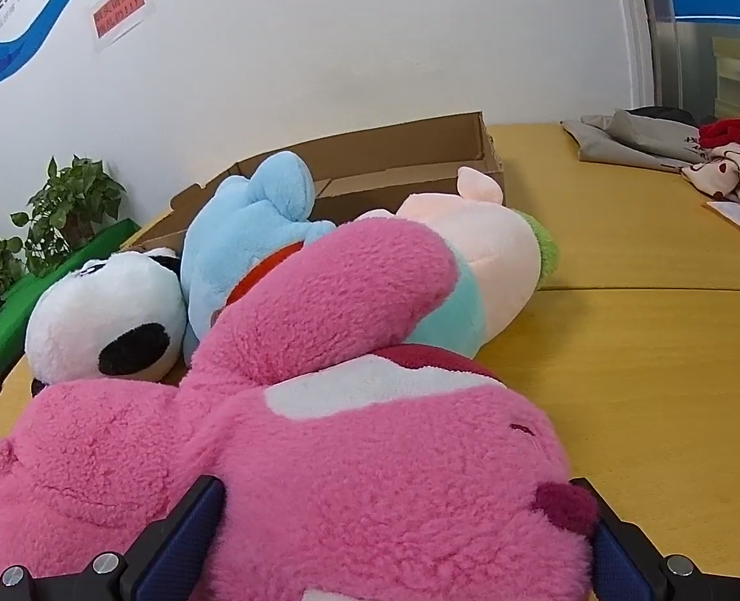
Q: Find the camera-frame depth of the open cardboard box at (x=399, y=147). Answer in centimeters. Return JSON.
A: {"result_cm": 60.2}
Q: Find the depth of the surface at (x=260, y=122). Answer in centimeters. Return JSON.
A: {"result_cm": 99.1}
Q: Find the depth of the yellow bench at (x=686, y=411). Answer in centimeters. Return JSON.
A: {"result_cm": 16.1}
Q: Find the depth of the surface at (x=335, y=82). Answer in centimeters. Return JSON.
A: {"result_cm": 90.1}
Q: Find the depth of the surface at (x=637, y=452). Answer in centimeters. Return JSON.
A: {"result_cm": 15.4}
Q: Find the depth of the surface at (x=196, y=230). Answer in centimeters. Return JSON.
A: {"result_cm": 28.4}
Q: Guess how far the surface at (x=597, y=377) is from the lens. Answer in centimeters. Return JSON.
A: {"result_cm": 20.1}
